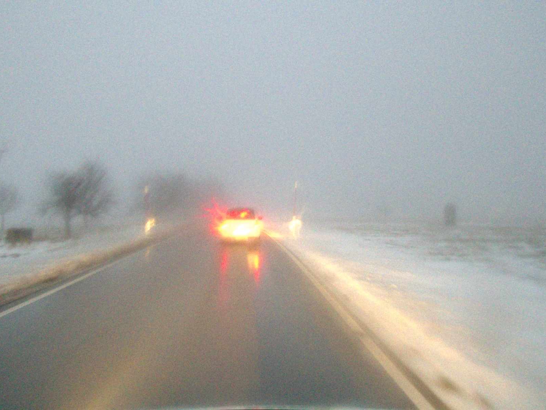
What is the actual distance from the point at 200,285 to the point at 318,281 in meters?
2.31

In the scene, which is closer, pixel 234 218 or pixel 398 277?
pixel 398 277

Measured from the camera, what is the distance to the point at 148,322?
7.18m

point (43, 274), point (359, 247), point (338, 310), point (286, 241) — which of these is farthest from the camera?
point (286, 241)

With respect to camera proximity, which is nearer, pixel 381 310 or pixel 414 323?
pixel 414 323

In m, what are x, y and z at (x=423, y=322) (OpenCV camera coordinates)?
(1.91, 1.42, 7.06)

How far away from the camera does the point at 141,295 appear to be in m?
9.18

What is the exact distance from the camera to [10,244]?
71.1 feet

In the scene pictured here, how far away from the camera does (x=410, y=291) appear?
31.3 ft

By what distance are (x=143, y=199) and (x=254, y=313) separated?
18329 millimetres

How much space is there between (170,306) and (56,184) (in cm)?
2392

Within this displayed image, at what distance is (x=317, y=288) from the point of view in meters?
10.1

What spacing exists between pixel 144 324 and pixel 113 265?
6693mm

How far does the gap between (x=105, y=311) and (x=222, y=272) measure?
4.61 metres

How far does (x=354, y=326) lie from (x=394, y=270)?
6.73 m

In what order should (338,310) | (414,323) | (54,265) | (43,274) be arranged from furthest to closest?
(54,265) → (43,274) → (338,310) → (414,323)

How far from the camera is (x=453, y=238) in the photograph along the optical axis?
2781 cm

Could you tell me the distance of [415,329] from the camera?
6.91 meters

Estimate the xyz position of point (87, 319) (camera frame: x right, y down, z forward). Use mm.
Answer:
(-2412, 1424, 7116)

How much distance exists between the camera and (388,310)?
809 centimetres

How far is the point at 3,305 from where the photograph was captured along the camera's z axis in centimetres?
815

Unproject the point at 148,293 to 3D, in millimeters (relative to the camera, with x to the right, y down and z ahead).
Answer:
(-2107, 1432, 9329)

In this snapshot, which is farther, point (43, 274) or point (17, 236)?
point (17, 236)
